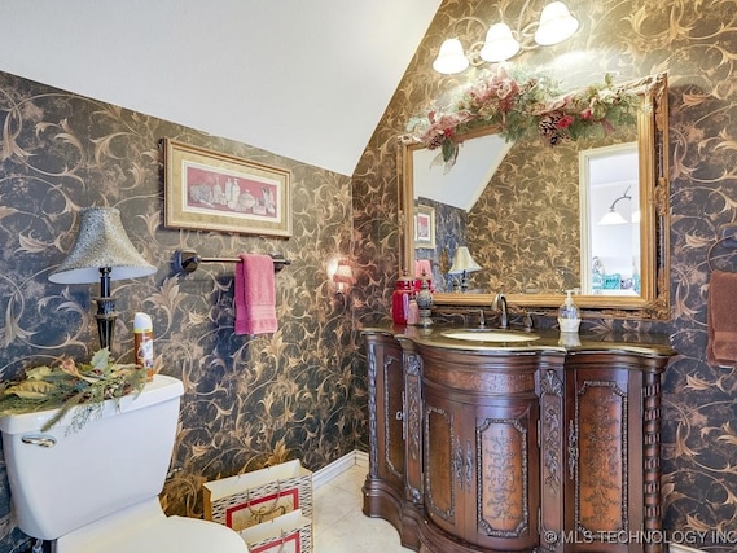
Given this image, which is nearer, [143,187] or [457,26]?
[143,187]

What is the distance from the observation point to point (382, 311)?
2539 millimetres

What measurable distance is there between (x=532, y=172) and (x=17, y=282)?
2.12 metres

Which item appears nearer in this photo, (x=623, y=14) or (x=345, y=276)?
(x=623, y=14)

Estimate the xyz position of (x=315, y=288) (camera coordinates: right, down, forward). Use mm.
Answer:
(-304, 67, 2403)

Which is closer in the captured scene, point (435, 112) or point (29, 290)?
point (29, 290)

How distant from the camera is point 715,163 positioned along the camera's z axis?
1.63 m

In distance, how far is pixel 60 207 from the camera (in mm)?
1449

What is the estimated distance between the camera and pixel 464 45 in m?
2.26

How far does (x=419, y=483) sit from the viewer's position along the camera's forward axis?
1.89 m

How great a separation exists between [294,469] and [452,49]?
226 centimetres

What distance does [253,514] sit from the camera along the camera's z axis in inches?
69.2

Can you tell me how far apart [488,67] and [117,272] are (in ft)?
6.46

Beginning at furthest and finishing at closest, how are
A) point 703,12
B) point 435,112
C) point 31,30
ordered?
point 435,112
point 703,12
point 31,30

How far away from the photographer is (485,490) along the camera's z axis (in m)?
1.63

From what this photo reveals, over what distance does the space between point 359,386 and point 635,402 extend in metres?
1.51

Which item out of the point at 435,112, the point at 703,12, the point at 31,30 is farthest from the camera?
the point at 435,112

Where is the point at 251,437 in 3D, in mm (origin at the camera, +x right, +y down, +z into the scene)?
(-568, 783, 2042)

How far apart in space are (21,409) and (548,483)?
176 centimetres

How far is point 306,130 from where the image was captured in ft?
7.24

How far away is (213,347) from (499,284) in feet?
4.64

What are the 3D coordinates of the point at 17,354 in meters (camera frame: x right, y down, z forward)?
(-1.14, 0.25, 1.36)

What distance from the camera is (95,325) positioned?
1.53 m
